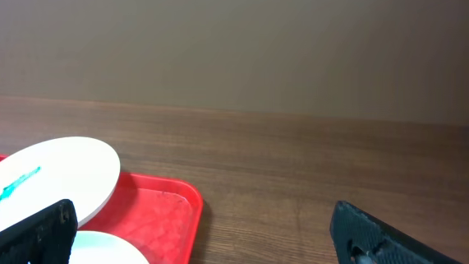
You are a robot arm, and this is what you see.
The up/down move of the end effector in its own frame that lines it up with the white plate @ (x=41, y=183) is 17 cm down.
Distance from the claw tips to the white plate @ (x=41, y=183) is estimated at 36 cm.
